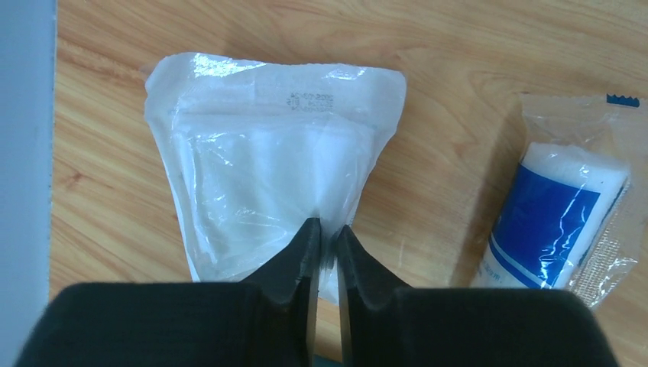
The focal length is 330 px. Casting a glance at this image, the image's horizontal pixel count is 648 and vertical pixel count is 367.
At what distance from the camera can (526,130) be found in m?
0.123

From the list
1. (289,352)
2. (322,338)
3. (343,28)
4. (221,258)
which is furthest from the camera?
(322,338)

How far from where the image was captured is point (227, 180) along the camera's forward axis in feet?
0.475

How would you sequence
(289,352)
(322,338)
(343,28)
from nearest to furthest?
(289,352)
(343,28)
(322,338)

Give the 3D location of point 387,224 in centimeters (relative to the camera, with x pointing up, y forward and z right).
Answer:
(-1.7, 15.1, 2.6)

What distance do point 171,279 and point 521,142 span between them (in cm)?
19.8

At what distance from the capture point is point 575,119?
117 millimetres

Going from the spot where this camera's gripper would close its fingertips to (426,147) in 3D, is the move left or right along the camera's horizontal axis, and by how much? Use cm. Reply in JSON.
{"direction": "right", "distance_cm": 4.0}

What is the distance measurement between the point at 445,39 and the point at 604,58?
53 mm

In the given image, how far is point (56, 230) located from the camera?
0.212 metres

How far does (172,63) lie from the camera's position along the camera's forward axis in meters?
0.142

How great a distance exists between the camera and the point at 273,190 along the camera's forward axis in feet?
0.464

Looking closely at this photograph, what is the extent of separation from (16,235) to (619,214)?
0.347 m

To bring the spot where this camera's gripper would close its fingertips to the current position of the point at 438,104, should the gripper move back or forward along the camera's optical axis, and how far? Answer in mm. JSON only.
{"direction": "back", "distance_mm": 21}

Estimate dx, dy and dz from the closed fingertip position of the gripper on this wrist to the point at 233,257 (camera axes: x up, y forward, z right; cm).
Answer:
(-1.4, 0.4, -4.4)

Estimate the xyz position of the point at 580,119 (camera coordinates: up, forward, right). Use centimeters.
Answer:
(2.4, 11.6, 8.9)

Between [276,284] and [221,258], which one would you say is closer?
[276,284]

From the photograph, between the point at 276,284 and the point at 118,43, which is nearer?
the point at 276,284

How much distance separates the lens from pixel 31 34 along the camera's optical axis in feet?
0.555

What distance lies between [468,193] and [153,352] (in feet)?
0.428

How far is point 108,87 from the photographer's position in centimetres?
16.5

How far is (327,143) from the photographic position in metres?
0.130

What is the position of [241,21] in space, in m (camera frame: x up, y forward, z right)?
(0.069, 0.138, -0.037)

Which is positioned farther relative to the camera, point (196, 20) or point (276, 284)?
point (196, 20)

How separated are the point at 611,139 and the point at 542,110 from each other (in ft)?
0.083

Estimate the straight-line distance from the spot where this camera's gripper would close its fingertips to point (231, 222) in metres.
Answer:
0.044
